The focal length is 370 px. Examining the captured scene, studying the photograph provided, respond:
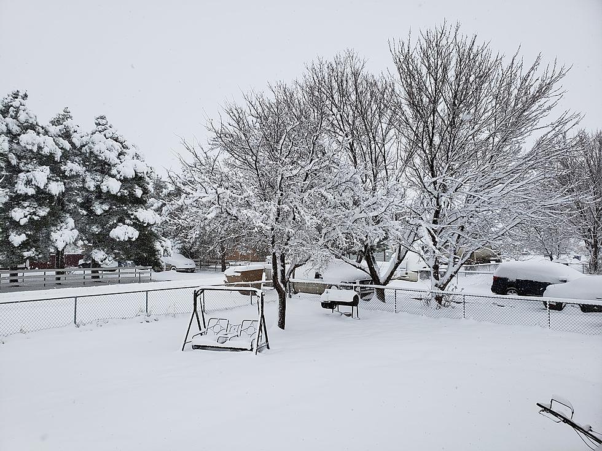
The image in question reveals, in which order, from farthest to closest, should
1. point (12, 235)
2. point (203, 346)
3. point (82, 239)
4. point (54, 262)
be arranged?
point (54, 262)
point (82, 239)
point (12, 235)
point (203, 346)

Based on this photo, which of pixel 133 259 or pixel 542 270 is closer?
pixel 542 270

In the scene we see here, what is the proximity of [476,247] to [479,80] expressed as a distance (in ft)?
19.3

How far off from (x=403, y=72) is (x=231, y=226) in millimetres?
8951

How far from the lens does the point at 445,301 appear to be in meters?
13.0

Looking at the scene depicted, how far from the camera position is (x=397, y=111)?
1439 centimetres

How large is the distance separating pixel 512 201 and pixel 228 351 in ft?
33.2

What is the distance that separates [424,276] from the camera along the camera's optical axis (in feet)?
73.4

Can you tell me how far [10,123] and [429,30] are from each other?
22771 millimetres

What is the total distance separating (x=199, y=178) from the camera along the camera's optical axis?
10.3m

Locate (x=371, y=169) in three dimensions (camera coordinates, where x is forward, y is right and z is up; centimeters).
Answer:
(1505, 287, 226)

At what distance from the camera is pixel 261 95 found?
44.2 feet

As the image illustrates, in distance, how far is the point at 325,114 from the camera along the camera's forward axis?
1469cm

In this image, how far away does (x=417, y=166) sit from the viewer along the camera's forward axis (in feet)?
49.1

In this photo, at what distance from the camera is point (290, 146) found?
34.8 ft

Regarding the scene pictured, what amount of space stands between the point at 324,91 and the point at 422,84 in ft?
13.4

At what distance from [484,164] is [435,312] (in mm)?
5451

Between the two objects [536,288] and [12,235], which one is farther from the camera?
[12,235]

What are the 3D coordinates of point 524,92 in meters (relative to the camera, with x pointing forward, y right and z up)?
(12.94, 7.80, 4.62)

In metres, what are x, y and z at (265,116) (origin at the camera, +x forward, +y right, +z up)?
(11.54, -1.12, 3.40)

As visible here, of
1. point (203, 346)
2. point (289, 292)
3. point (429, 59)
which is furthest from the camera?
point (289, 292)

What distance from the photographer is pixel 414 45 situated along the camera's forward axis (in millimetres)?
13750

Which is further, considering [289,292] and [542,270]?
[289,292]
